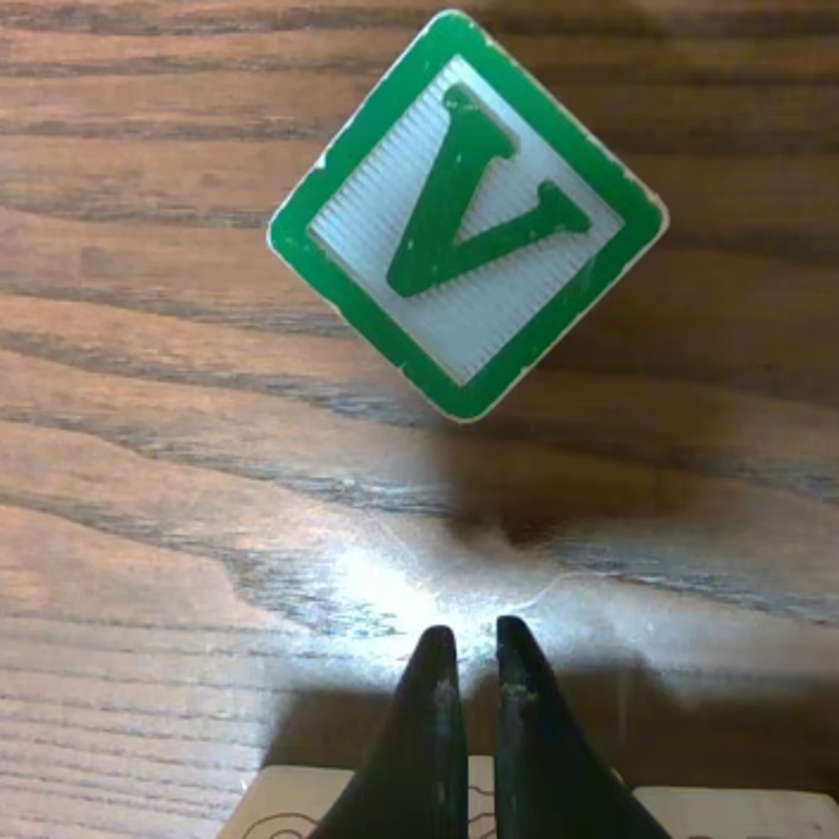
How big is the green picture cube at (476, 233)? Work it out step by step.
Actual span ≈ 2.9 cm
Opposite edges: (353, 116), (572, 325)
Span in pixels = √((572 - 353)² + (325 - 116)²) = 303 px
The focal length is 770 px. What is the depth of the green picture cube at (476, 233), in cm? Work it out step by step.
Depth = focal length × actual span / span in pixels = 770 × 2.9 / 303 = 7.4 cm
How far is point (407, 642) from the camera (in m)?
0.119
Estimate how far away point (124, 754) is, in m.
0.133
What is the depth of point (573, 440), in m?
0.108
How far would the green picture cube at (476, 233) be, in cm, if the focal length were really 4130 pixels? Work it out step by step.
Depth = focal length × actual span / span in pixels = 4130 × 2.9 / 303 = 39.5 cm
